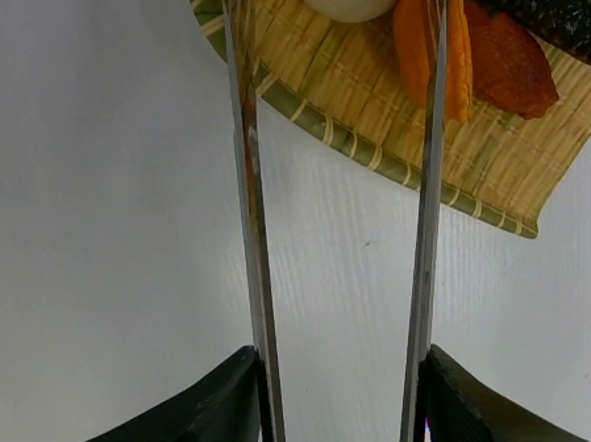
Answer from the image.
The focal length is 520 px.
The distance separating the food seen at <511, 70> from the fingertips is 15.7 cm.
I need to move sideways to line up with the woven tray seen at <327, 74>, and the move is 0.6 cm left.
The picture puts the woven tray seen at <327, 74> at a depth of 21.8 cm.
